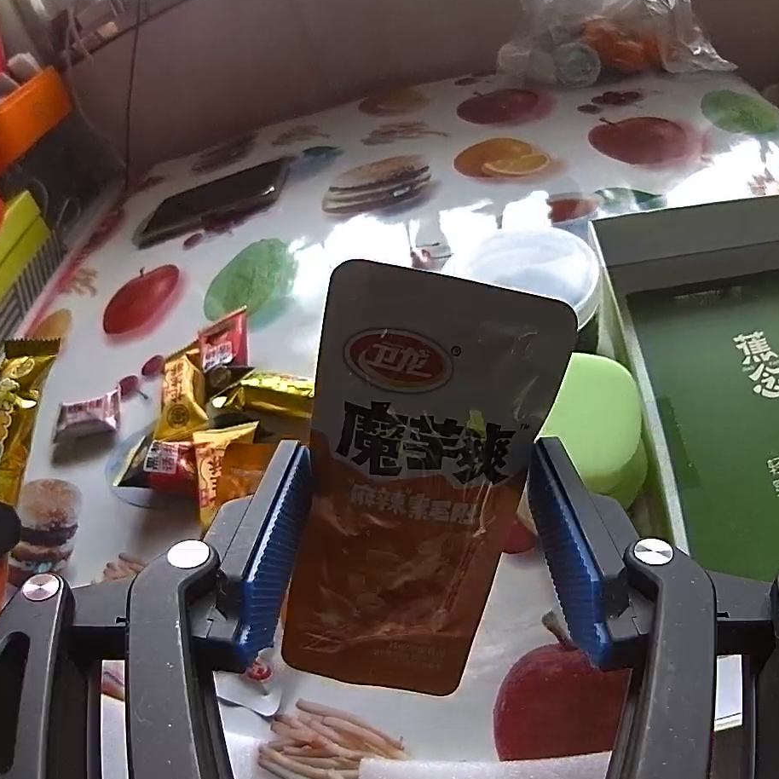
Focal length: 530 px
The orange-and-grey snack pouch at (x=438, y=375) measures 48 mm across.
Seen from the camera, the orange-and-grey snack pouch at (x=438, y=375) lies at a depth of 109 mm.
